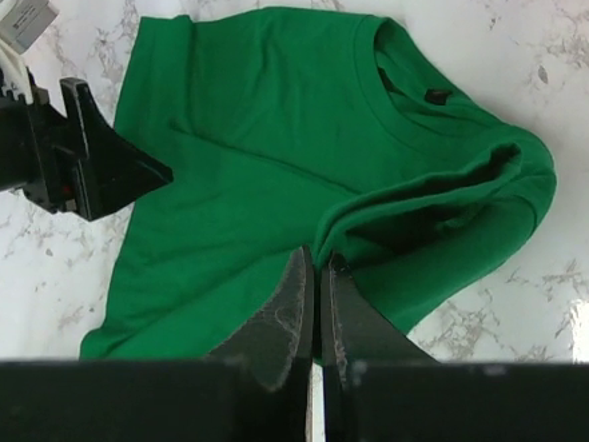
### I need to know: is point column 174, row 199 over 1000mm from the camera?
no

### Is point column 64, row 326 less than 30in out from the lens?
yes

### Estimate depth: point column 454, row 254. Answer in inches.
Estimated at 7.3in.

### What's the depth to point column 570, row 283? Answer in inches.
Looks like 13.6in.

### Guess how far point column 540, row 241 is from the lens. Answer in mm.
It's 354mm away.

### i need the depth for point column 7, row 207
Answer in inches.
Looks like 23.2in.

